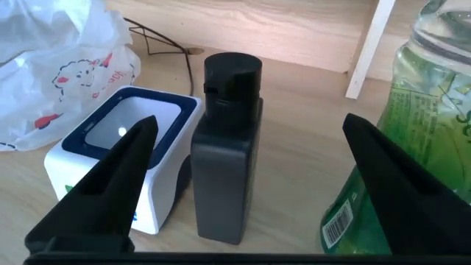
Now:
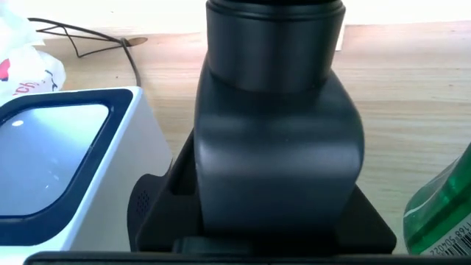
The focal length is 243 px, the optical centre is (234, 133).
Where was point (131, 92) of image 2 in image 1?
[196, 102]
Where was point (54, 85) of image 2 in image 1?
[133, 76]
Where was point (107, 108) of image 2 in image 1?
[180, 108]
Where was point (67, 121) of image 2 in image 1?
[156, 110]
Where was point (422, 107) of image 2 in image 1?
hidden
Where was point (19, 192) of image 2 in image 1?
hidden
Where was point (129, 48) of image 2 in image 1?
[188, 57]
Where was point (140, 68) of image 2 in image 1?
[195, 76]
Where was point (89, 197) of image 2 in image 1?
[169, 156]
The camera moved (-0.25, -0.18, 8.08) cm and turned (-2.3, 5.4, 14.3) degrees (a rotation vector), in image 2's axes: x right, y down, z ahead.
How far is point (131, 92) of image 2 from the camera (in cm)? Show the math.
Match in image 1: (196, 102)
Lens distortion: small
With the camera's turn undone = (196, 102) rotated by (2.3, -5.4, -14.3) degrees = (164, 105)
Parallax in x = 164 − 131 = 33 px
Pixels from centre = 164 − 234 = -70 px
Depth = (focal length × move right − pixels from centre × move ahead) ÷ parallax = (243 × (-0.25) − (-70) × 8.08) ÷ 33 = (-60.75 − (-565.6)) ÷ 33 = 504.85 ÷ 33 = 15.3 cm
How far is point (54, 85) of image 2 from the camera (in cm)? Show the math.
Match in image 1: (133, 76)
Lens distortion: small
With the camera's turn undone = (133, 76) rotated by (2.3, -5.4, -14.3) degrees = (91, 94)
Parallax in x = 91 − 54 = 37 px
Pixels from centre = 91 − 234 = -143 px
Depth = (focal length × move right − pixels from centre × move ahead) ÷ parallax = (243 × (-0.25) − (-143) × 8.08) ÷ 37 = (-60.75 − (-1155.44)) ÷ 37 = 1094.69 ÷ 37 = 29.6 cm
